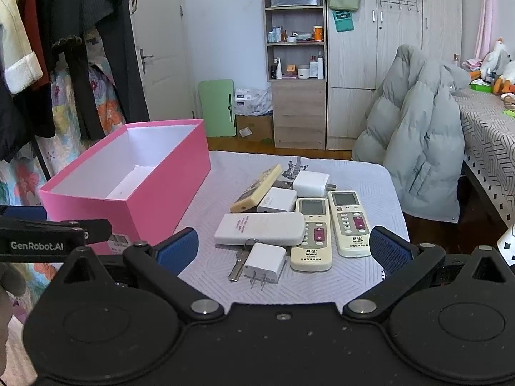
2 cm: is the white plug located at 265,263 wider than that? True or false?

True.

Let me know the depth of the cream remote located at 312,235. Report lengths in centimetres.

34.7 cm.

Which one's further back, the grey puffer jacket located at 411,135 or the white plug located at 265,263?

The grey puffer jacket.

